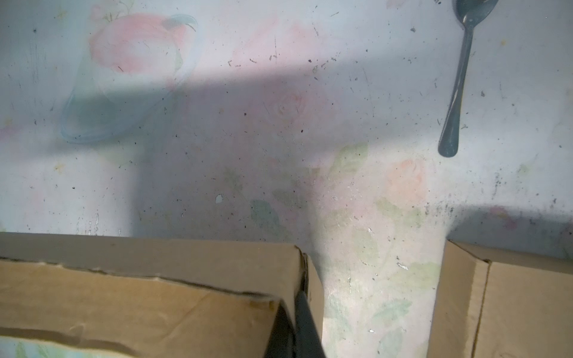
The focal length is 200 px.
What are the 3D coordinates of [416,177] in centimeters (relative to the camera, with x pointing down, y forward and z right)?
(-0.9, 21.3, 13.1)

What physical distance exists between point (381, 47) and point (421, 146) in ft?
0.35

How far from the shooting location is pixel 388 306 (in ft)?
0.74

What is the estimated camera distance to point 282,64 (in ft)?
0.78

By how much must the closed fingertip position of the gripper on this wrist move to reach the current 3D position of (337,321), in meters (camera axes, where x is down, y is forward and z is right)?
(0.096, 0.143, 0.054)

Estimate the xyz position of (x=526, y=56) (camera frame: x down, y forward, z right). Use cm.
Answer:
(-11.6, 18.9, 22.0)

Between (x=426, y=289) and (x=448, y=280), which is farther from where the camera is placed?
(x=426, y=289)

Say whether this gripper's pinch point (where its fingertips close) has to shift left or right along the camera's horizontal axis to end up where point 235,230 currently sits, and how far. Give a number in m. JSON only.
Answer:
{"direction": "left", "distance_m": 0.071}

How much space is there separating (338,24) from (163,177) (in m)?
0.28

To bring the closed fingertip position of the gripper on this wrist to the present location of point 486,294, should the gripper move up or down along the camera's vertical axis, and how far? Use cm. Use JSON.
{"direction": "down", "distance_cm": 2.8}

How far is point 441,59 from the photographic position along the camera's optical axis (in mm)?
204

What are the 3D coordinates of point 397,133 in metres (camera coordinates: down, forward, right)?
(-0.054, 0.215, 0.113)

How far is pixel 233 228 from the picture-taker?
261 mm

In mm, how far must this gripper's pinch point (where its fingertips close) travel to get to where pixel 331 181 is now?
156

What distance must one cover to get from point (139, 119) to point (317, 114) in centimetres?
25.2

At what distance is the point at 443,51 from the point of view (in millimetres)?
204

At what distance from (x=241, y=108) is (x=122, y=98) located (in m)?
0.19

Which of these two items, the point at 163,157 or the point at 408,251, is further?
the point at 163,157

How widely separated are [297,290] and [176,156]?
25.7 centimetres

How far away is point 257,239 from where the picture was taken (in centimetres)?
25.4

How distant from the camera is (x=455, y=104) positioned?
0.20 m

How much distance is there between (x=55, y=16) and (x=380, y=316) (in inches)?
23.74

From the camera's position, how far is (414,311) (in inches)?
8.62

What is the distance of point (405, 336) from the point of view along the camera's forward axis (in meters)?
0.22

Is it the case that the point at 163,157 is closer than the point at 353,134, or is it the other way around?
the point at 353,134
